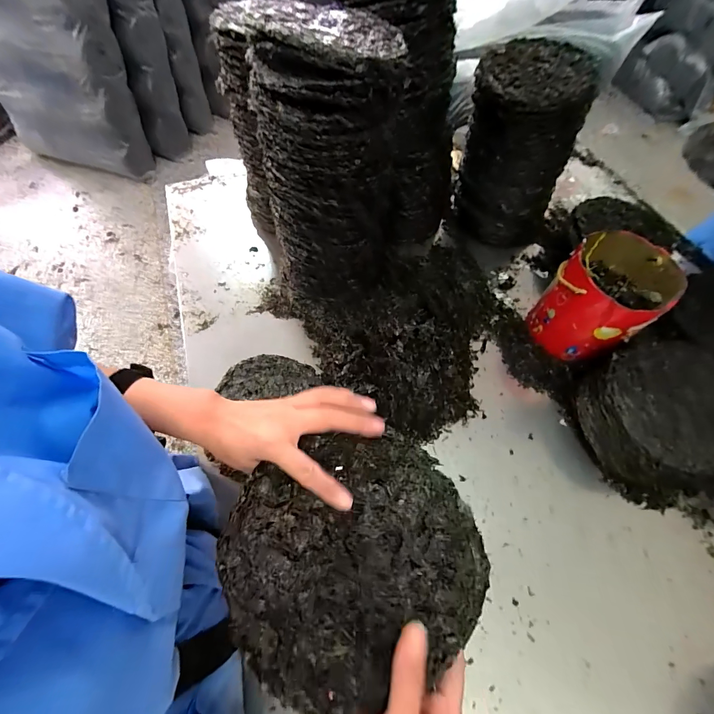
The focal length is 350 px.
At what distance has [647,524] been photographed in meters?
0.546

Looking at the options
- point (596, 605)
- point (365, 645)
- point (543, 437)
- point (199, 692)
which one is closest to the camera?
point (365, 645)

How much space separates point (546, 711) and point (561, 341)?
53.6cm

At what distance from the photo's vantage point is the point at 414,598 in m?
0.258

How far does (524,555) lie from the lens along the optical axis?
1.713 feet

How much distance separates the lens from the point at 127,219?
206.4cm

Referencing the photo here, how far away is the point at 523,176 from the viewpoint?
27.34 inches

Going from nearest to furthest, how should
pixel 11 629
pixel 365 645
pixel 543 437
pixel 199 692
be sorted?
pixel 11 629 → pixel 365 645 → pixel 199 692 → pixel 543 437

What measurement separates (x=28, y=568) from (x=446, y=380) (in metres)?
0.563

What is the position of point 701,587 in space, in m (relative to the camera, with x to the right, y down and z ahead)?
(0.499, 0.334, 0.504)

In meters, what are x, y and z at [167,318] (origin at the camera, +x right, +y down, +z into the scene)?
(-0.898, -0.182, 1.651)

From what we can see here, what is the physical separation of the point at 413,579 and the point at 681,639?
0.498 metres

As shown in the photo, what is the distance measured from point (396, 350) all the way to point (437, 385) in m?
0.098

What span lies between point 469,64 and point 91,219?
214.0cm

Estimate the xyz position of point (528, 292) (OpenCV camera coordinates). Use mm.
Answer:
(382, -145, 776)

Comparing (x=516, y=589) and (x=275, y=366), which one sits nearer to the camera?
(x=516, y=589)

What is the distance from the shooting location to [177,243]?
850 mm

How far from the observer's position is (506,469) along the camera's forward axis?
585 mm

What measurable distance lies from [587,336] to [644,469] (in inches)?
8.71

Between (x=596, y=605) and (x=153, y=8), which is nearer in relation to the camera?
(x=596, y=605)

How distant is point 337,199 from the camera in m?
0.526

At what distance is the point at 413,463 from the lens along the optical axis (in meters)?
0.319

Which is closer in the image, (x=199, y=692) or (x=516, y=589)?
(x=199, y=692)
